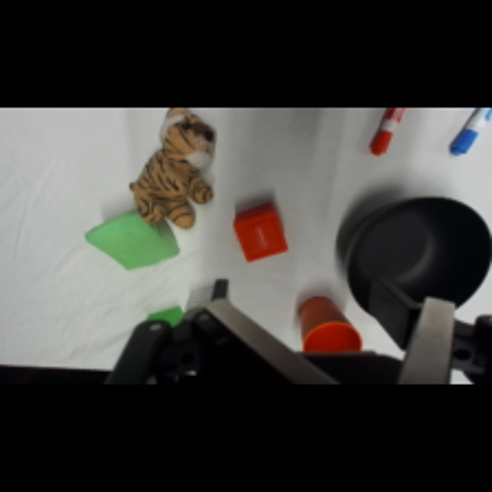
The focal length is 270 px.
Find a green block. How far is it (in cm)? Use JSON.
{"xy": [132, 240], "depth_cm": 34.7}
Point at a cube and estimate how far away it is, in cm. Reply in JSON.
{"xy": [260, 233], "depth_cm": 33.8}
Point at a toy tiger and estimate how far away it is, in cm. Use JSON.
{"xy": [176, 172], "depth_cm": 30.5}
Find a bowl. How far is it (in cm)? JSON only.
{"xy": [418, 258], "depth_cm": 39.1}
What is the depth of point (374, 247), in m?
0.39
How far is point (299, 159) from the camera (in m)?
0.35
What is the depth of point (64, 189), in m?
0.37
